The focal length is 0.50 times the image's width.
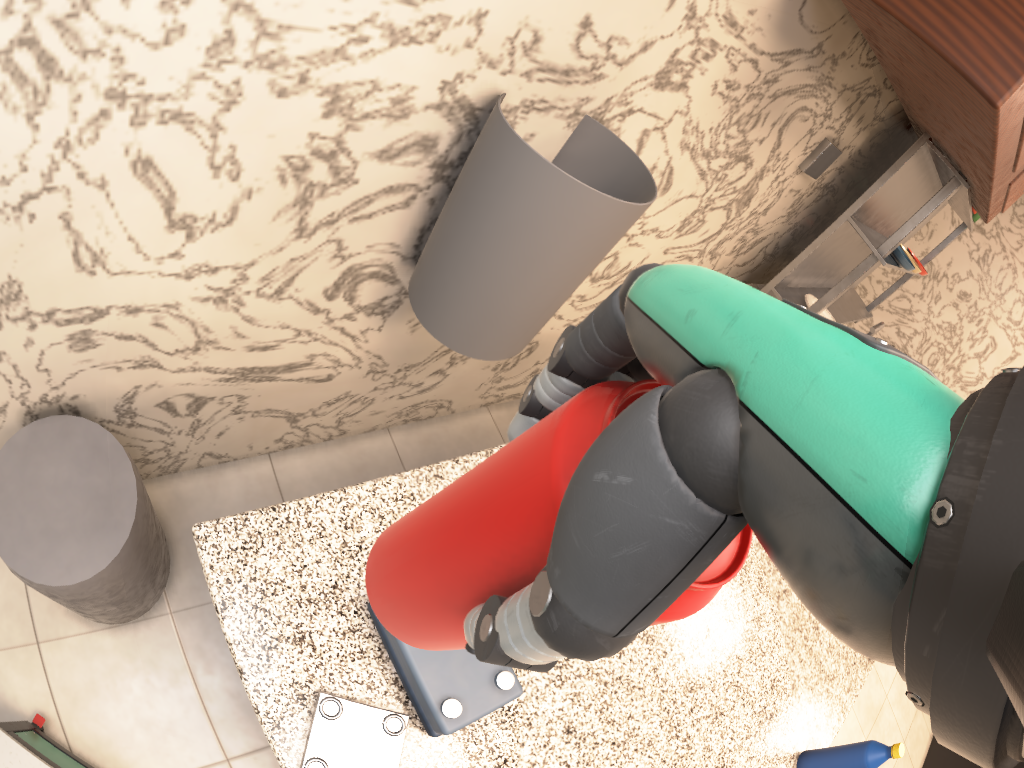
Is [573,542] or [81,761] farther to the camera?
[81,761]

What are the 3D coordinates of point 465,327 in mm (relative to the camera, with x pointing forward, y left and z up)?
(978, 89, 108)

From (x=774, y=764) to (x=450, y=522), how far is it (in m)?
1.15

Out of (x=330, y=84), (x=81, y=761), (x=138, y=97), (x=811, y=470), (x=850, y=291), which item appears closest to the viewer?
(x=811, y=470)

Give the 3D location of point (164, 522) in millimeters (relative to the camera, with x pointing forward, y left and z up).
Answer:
(1270, 1043, -416)

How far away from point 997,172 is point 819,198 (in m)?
0.99

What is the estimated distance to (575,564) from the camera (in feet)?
0.35

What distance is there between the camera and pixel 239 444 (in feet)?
4.65

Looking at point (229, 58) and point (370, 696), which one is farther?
point (370, 696)

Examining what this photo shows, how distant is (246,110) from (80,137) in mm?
248

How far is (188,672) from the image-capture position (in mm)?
1079

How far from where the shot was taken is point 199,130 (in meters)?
0.58

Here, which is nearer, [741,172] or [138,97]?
[138,97]

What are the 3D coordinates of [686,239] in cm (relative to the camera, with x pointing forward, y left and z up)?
(159.2, -57.5, 47.6)

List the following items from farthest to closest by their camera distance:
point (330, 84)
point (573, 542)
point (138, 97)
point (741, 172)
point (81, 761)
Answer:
point (741, 172) → point (81, 761) → point (330, 84) → point (138, 97) → point (573, 542)

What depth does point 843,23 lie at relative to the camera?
87.7 cm

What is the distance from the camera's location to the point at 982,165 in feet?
2.75

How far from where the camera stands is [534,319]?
38.46 inches

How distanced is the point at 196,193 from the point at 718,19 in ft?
3.28

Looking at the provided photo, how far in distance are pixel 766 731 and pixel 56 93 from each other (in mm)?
1658

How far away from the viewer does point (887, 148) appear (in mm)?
1613

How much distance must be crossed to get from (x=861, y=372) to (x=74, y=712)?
1702 mm

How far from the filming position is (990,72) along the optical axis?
461mm
